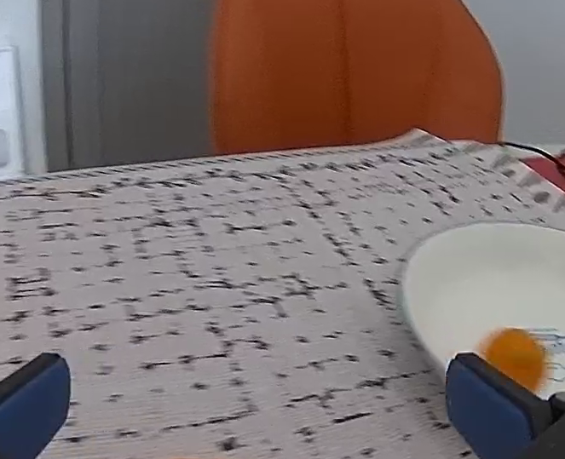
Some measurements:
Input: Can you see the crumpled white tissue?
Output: Nope
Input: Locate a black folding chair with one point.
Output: Not visible
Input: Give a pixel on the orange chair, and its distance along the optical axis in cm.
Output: (x=354, y=52), 87.5 cm
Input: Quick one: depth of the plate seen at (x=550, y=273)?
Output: About 40.9 cm
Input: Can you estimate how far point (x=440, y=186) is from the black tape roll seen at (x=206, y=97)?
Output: Not visible
